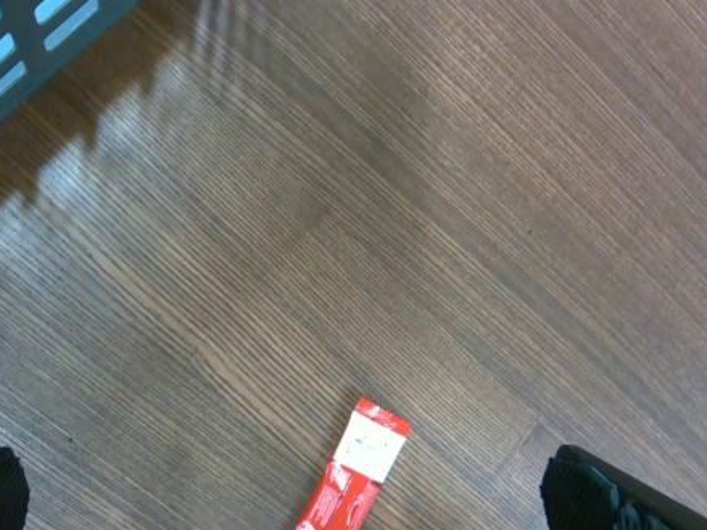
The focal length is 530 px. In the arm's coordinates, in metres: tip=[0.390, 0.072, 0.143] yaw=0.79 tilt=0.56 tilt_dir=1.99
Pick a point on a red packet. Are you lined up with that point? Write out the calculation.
Red packet: at (377, 429)
Where the gripper would land: (212, 382)
Offset right in the picture ≈ 0.080 m
Offset up in the picture ≈ -0.024 m
Picture right, in the arm's axes = (cos(yaw), sin(yaw)) = (cos(0.79), sin(0.79)) = (0.704, 0.710)
Picture up, in the arm's axes = (-sin(yaw), cos(yaw)) = (-0.710, 0.704)
Move = offset right × picture right + offset up × picture up = 0.080 × (0.704, 0.710) + (-0.024) × (-0.710, 0.704) = (0.073, 0.040) m
Target = tip + move = (0.390, 0.072) + (0.073, 0.040) = (0.463, 0.112) m
Length of the move = √(0.073² + 0.040²) = 0.083 m
Lined up (within 0.02 m)? 0.083 ≥ 0.02, so no
